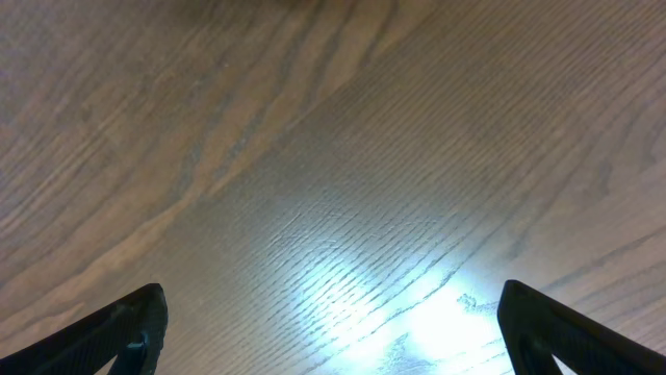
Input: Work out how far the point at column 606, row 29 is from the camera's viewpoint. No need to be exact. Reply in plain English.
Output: Seen from the camera, the point at column 606, row 29 lies at a depth of 9 in.
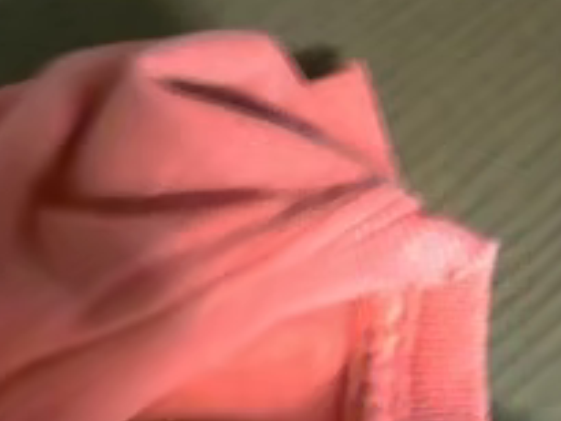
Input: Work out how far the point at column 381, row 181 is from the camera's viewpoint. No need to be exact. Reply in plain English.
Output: Seen from the camera, the point at column 381, row 181 lies at a depth of 6 in.
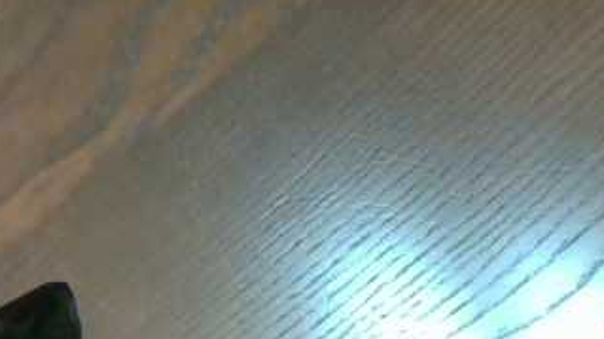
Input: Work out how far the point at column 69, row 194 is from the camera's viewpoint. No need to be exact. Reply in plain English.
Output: Seen from the camera, the point at column 69, row 194 lies at a depth of 11 in.
